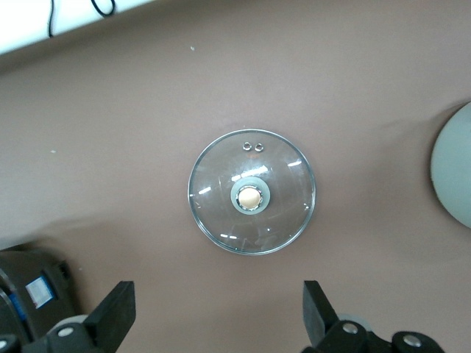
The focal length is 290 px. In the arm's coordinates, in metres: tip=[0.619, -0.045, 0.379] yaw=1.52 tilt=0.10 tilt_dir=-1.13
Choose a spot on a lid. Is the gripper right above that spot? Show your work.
Lid: pixel (252, 185)
Going straight down, the gripper lands at: (248, 189)
Gap right in the picture ≈ 0.006 m
Gap up in the picture ≈ 0.005 m
Picture right, in the arm's axes = (cos(yaw), sin(yaw)) = (cos(1.52), sin(1.52)) = (0.051, 0.999)
Picture up, in the arm's axes = (-sin(yaw), cos(yaw)) = (-0.999, 0.051)
Move = gap right × picture right + gap up × picture up = 0.006 × (0.051, 0.999) + 0.005 × (-0.999, 0.051) = (-0.005, 0.006) m
Goal = tip + move = (0.619, -0.045) + (-0.005, 0.006) = (0.614, -0.039) m
Length of the move = √((-0.005)² + 0.006²) = 0.008 m
Lined up (within 0.02 m)? 0.008 < 0.02, so yes
